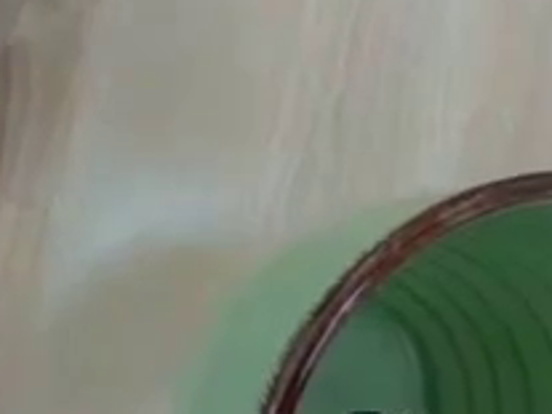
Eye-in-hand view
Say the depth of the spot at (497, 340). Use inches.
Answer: About 6.8in.
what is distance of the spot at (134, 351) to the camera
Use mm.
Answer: About 190mm.
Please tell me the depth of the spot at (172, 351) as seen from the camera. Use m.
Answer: About 0.193m.
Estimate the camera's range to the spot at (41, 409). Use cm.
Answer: About 18.3cm.
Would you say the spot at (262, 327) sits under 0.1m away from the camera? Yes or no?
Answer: No.
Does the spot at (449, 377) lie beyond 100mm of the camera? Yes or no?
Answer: Yes.
